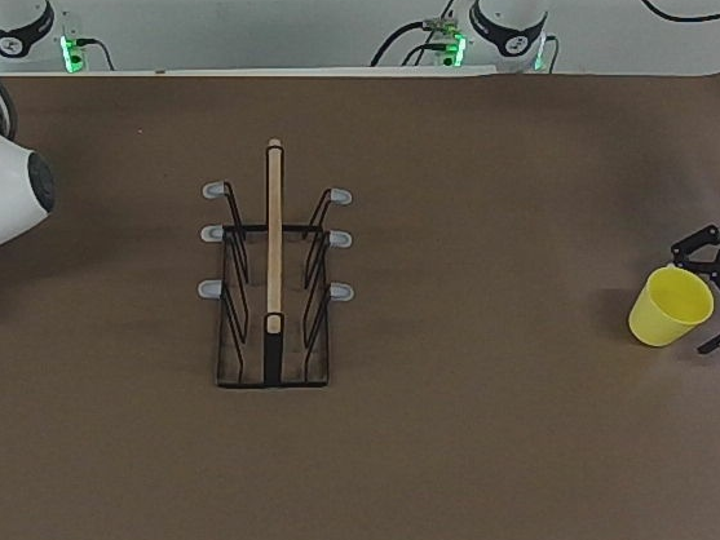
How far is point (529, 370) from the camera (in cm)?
96.4
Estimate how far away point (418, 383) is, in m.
0.949
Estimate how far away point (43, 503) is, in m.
0.859
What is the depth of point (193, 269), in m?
1.039
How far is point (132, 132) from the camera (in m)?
1.173
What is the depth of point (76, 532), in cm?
84.2
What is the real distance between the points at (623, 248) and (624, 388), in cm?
21.0
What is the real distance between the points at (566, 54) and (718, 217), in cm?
110.2
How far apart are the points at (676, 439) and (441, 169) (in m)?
0.457
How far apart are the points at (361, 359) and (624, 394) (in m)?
0.313
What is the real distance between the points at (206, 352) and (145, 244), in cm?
17.9
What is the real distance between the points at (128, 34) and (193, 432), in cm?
129.0
